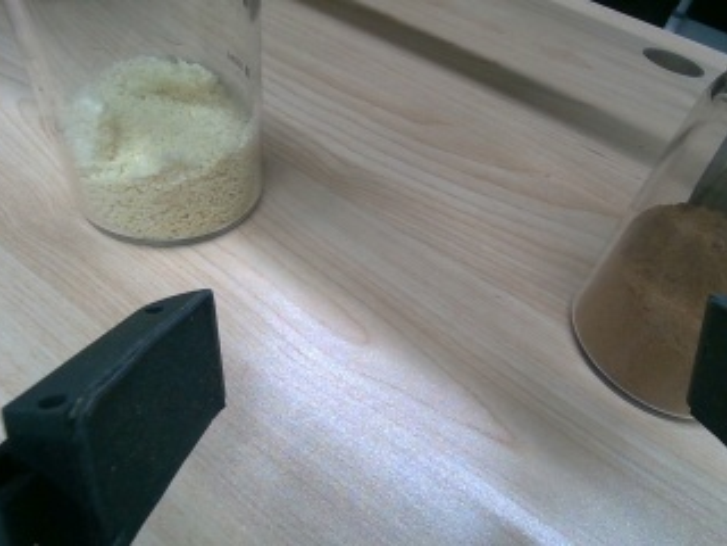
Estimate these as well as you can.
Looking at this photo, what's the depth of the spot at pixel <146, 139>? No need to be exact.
Approximately 5 in
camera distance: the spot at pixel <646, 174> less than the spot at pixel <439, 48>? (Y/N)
Y
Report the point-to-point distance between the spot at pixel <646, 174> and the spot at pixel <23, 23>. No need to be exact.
Approximately 10 in
